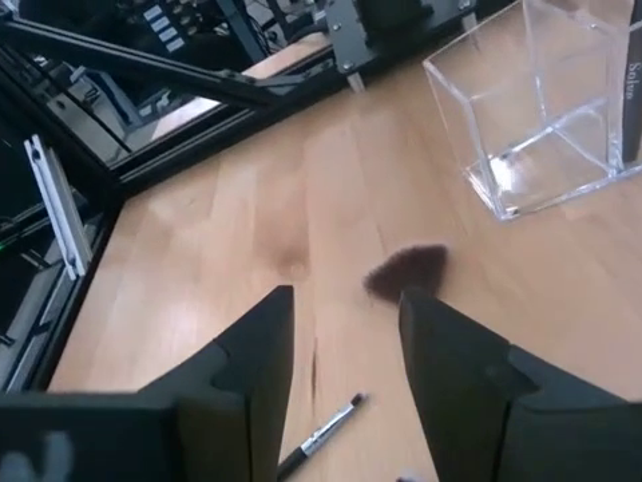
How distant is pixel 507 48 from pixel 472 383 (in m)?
0.350

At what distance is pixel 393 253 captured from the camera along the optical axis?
0.852 feet

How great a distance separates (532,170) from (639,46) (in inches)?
2.99

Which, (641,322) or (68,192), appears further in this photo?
(68,192)

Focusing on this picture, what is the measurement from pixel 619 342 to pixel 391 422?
9.9 cm

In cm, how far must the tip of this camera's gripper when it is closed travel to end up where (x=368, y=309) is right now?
13.4

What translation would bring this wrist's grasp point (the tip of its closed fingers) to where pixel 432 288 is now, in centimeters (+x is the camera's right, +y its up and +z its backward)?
(5.1, -0.6, -12.1)

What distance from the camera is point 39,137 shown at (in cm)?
42.4

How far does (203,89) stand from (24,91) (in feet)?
0.555

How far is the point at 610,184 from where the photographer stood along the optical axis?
0.224 meters

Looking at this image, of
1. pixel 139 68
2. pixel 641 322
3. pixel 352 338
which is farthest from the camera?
pixel 139 68

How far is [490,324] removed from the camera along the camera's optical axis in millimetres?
204

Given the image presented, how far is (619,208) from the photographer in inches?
8.41

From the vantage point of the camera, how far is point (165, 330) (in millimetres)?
310

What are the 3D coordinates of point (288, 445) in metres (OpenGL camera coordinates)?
(-0.016, -0.099, -0.208)

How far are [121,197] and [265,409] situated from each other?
48.3cm

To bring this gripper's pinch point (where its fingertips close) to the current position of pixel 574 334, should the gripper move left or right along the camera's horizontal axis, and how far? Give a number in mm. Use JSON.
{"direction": "right", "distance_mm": 99}

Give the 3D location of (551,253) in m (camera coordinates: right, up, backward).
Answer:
(0.112, -0.006, -0.214)

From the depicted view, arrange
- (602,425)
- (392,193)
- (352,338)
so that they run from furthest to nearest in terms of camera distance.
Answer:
1. (392,193)
2. (352,338)
3. (602,425)

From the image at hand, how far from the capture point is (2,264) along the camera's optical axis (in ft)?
1.813

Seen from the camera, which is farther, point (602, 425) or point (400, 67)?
point (400, 67)

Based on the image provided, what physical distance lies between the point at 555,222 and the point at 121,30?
1.820 m

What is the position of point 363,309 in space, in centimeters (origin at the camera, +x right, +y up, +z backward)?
(2.3, -3.8, -24.2)

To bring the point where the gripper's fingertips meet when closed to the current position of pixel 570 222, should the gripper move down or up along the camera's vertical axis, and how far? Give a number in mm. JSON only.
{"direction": "up", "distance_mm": 28}

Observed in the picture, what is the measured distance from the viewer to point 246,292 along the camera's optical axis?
0.297 metres

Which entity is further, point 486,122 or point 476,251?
point 486,122

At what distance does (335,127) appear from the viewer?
0.391 meters
